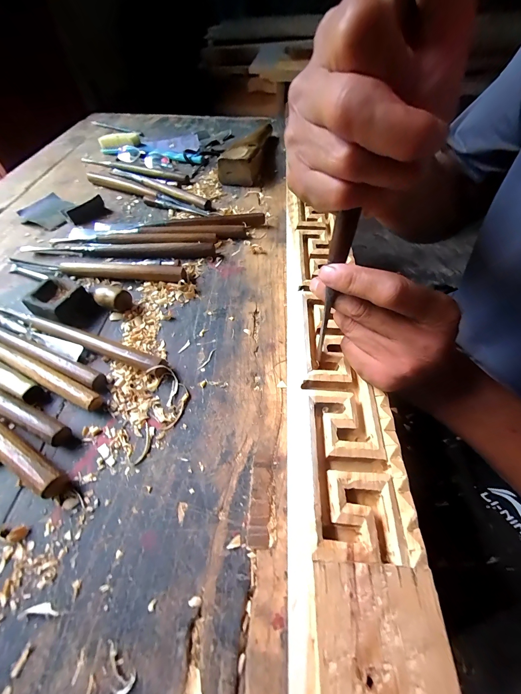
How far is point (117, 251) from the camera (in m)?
0.368
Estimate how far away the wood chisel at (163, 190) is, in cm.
48.8
